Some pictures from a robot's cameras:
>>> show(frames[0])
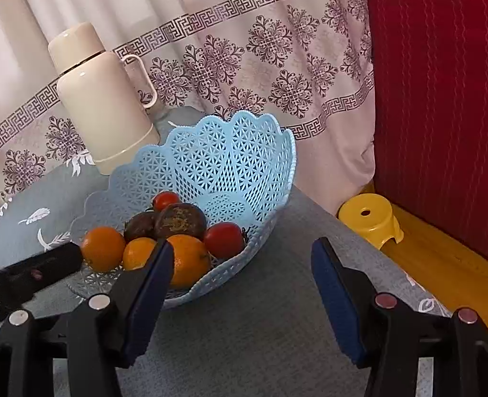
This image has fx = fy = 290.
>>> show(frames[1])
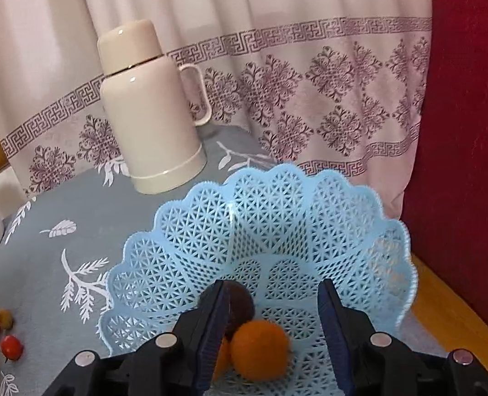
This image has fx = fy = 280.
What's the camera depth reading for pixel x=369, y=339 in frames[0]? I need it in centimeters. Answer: 6.6 centimetres
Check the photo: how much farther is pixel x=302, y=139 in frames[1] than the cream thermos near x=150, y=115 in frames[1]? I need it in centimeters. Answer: 40.7 centimetres
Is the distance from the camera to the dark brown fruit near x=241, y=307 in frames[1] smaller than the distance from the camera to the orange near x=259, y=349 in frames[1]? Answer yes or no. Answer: no
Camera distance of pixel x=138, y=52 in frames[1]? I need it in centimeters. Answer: 31.8 centimetres
